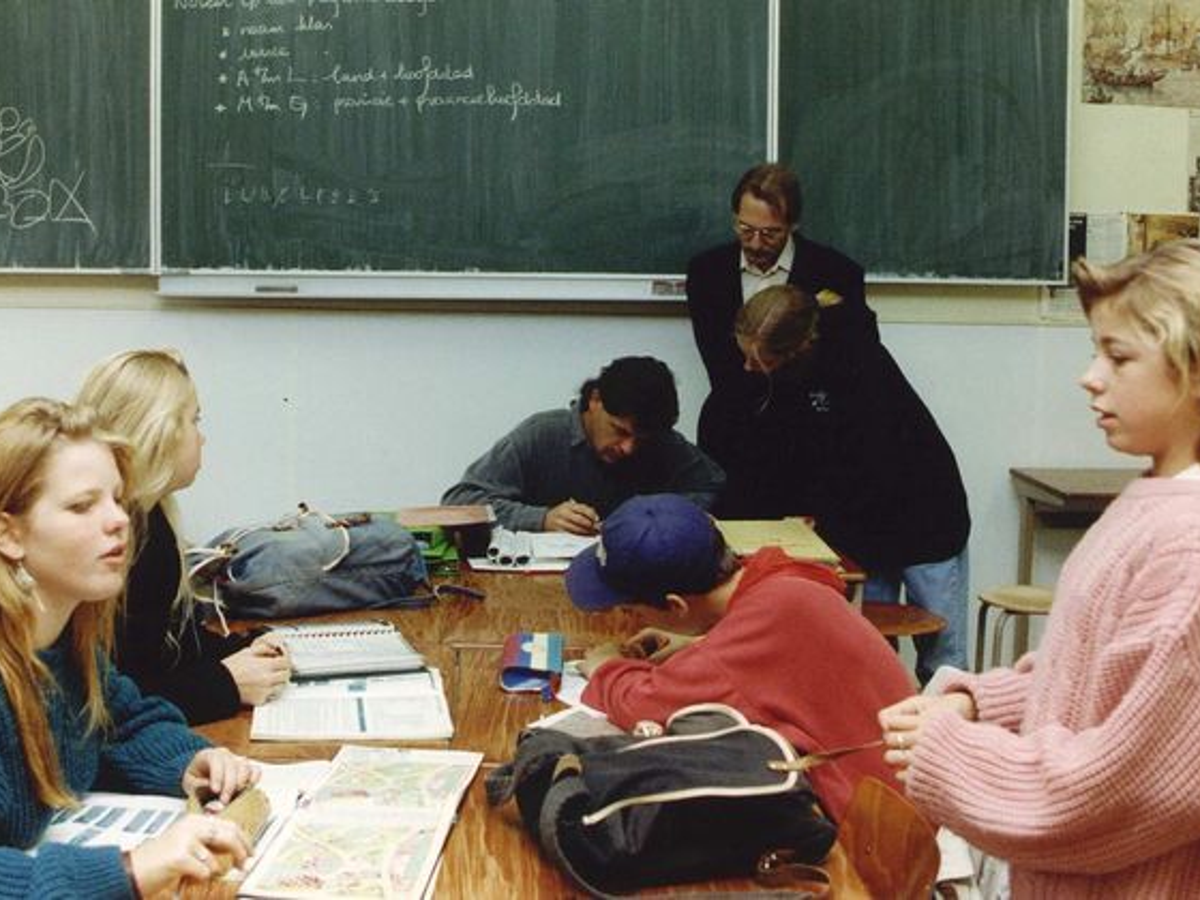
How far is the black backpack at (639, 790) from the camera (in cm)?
158.6
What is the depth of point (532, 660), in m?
2.37
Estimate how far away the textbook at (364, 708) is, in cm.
221.5
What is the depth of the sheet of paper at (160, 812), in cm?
180.9
